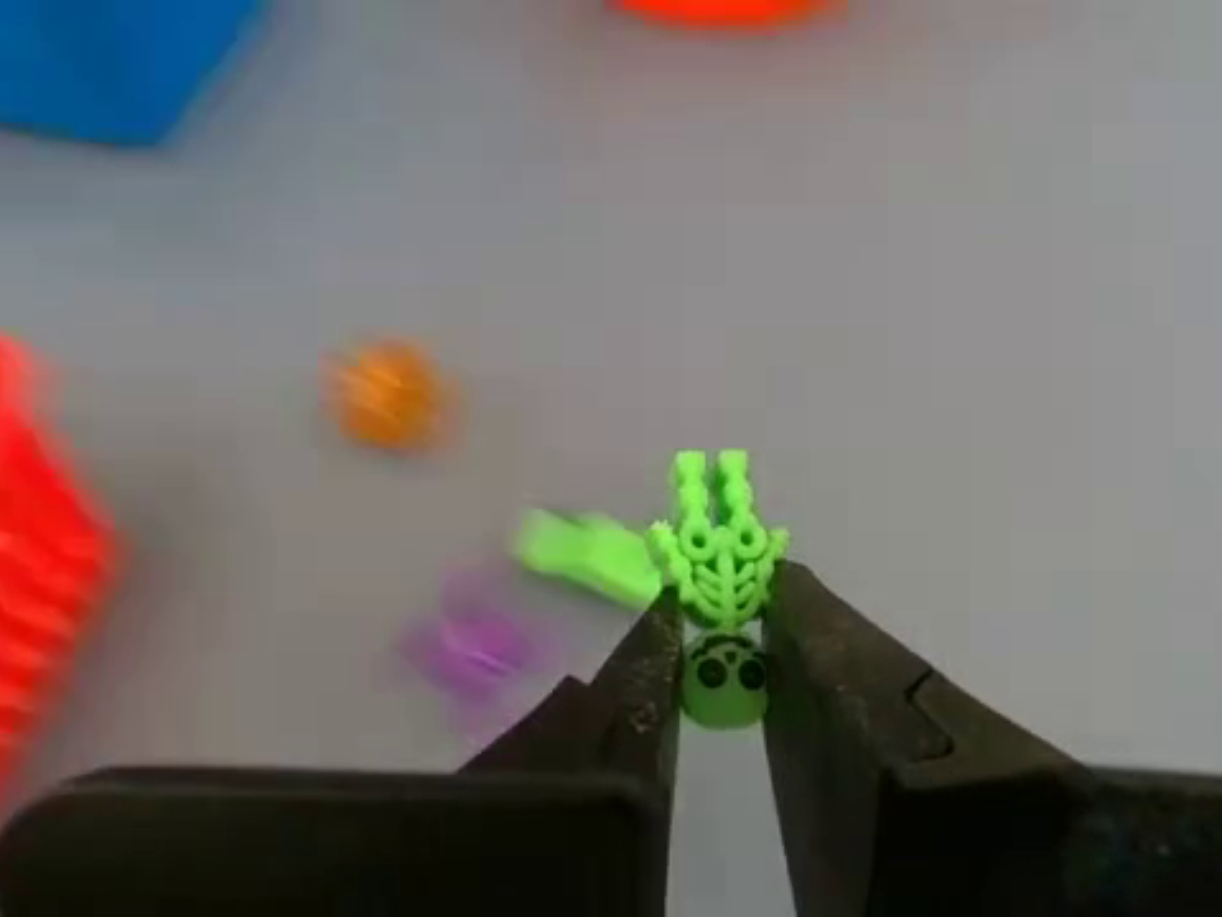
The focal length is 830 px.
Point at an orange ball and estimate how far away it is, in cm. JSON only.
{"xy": [385, 385], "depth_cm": 17.9}
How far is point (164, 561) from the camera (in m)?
0.17
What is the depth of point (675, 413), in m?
0.19
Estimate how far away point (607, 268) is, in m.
0.21
